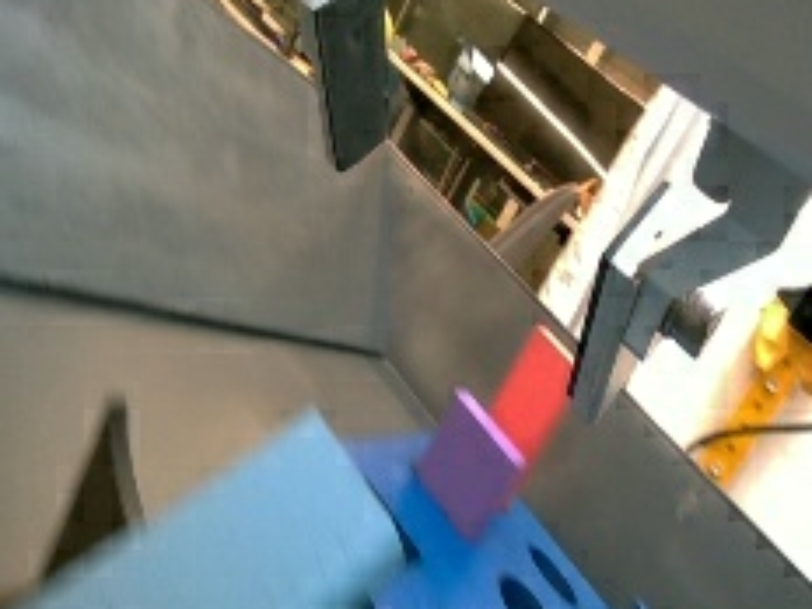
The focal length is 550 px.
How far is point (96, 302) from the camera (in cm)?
35.4
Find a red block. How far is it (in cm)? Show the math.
Location: (530, 400)
Endpoints: (505, 381), (561, 409)
Span in the image = √((561 − 505)² + (409 − 381)²) = 63 px
Actual span ≈ 4.3 cm
Distance = focal length × actual span / span in the image = 550 × 4.3 / 63 = 37.5 cm
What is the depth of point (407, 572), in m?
0.281
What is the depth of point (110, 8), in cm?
37.7
